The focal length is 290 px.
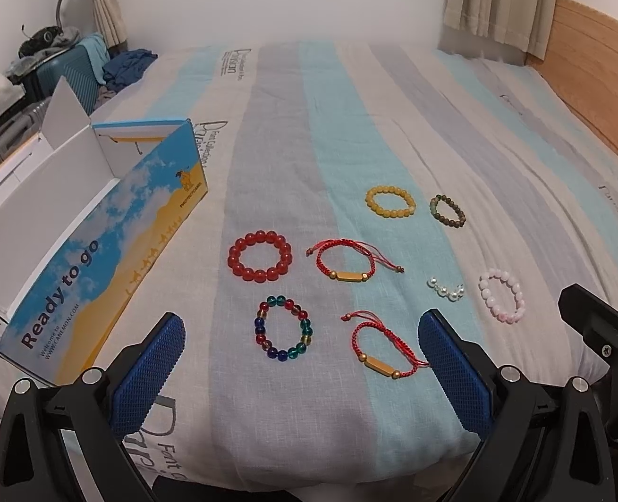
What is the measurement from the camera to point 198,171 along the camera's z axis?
36.9 centimetres

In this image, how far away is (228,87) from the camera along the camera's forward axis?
72.9 cm

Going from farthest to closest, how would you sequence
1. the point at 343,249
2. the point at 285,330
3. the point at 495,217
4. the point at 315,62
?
the point at 315,62
the point at 495,217
the point at 343,249
the point at 285,330

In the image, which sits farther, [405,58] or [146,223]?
[405,58]

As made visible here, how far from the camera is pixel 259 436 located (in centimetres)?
21.1

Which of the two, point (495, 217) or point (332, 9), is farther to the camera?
point (332, 9)

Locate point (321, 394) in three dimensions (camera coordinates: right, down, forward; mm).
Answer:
(12, 129, 239)

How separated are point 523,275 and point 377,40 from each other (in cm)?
118.4

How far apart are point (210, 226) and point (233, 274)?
86 millimetres

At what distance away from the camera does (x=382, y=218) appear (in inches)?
14.97

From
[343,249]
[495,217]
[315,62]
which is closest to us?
[343,249]

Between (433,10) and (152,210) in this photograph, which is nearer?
(152,210)

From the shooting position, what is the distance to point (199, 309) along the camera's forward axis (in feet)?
0.937

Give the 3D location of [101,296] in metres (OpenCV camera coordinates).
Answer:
(-0.209, 0.049, 0.238)

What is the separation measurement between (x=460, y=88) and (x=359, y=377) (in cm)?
99.5

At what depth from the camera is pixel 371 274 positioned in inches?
12.67

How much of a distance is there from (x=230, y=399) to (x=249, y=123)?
0.535m

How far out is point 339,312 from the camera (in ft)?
0.961

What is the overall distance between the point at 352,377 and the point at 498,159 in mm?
546

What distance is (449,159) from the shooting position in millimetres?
491

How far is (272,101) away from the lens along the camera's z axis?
0.654 metres

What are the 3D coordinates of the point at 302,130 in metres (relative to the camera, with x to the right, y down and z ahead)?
(-0.011, -0.240, 0.546)

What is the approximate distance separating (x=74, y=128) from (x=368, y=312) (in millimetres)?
530
